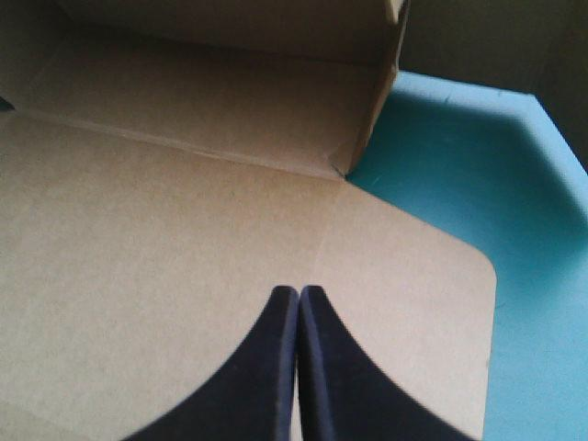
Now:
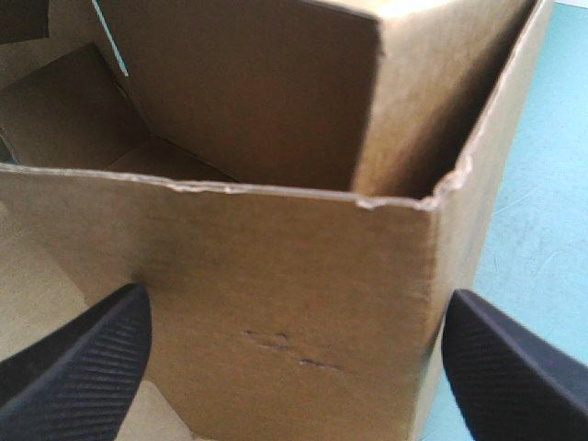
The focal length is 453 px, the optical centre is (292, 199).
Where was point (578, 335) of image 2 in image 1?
[466, 95]
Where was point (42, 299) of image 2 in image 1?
[50, 180]
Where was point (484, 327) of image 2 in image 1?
on the gripper
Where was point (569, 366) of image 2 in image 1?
on the gripper
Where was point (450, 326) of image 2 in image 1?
on the gripper
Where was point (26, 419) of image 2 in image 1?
on the gripper
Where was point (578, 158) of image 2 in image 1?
out of view
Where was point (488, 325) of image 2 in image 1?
on the gripper
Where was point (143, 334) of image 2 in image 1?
on the gripper
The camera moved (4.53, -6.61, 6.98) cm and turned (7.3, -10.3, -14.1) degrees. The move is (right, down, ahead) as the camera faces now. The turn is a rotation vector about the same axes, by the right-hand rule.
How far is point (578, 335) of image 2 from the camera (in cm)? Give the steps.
Same point in image 1: (466, 95)
Lens distortion: small
Corrected for the turn = (466, 95) rotated by (-7.3, 10.3, 14.1) degrees = (578, 206)
Parallax in y = 206 - 335 = -129 px
Pixels from centre = 206 - 199 = 7 px
Depth = (focal length × move down - pixels from centre × move ahead) / parallax = (453 × (-6.61) - 7 × 6.98) / (-129) = (-2994.33 - 48.86) / (-129) = -3043.19 / (-129) = 23.6 cm
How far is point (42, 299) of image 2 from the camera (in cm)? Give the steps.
Same point in image 1: (50, 180)
Lens distortion: small
Corrected for the turn = (50, 180) rotated by (-7.3, 10.3, 14.1) degrees = (151, 192)
Parallax in x = 151 - 42 = 109 px
Pixels from centre = 151 - 292 = -141 px
Depth = (focal length × move right - pixels from centre × move ahead) / parallax = (453 × 4.53 - (-141) × 6.98) / 109 = (2052.09 - (-984.18)) / 109 = 3036.27 / 109 = 27.9 cm
